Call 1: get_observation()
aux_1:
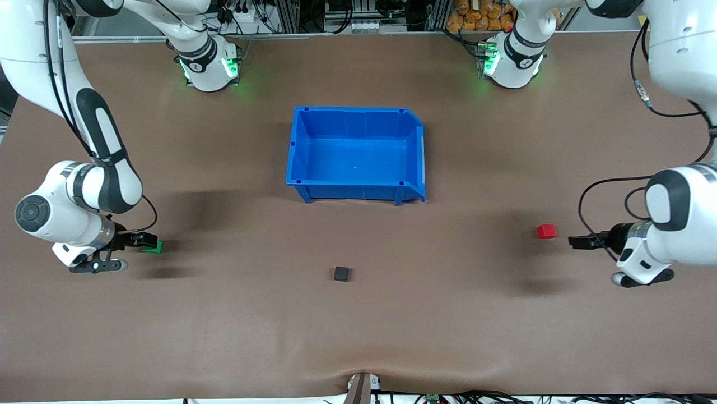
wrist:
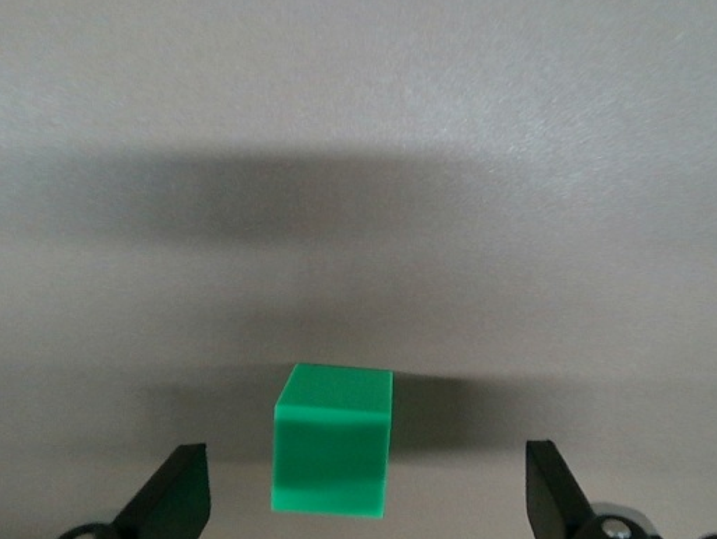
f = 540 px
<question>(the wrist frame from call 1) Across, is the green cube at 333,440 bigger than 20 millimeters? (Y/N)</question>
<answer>Y</answer>
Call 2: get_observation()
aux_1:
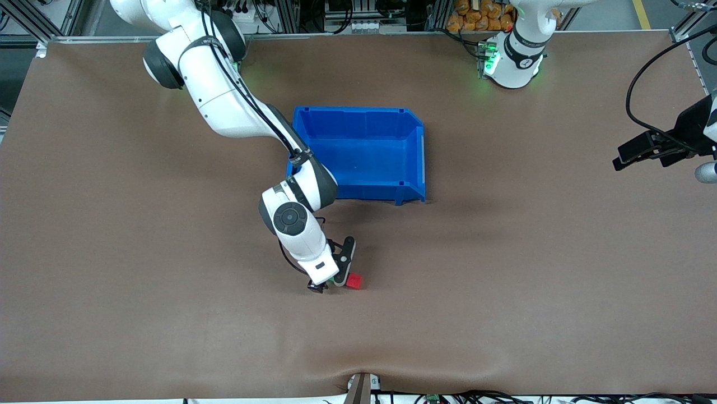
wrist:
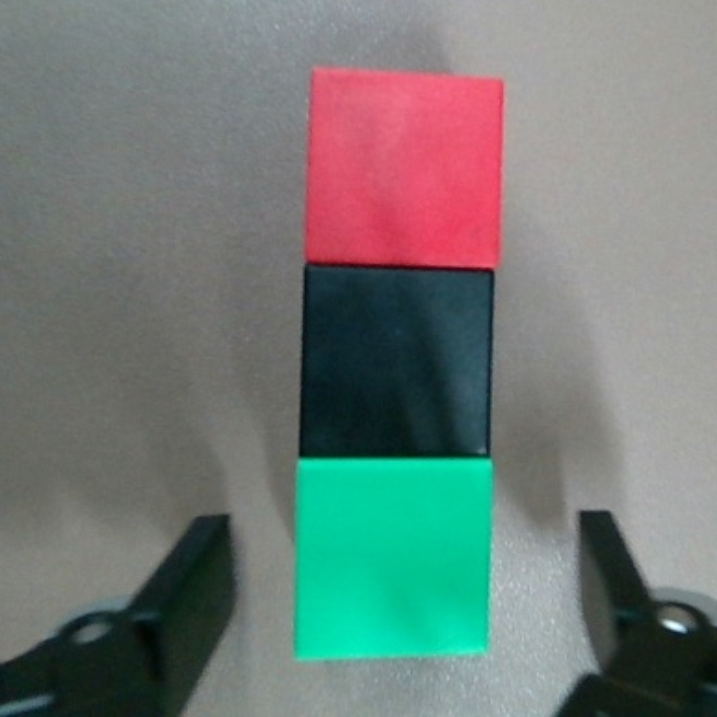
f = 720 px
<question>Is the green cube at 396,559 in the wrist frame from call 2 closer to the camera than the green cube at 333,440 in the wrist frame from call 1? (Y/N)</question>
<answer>Y</answer>
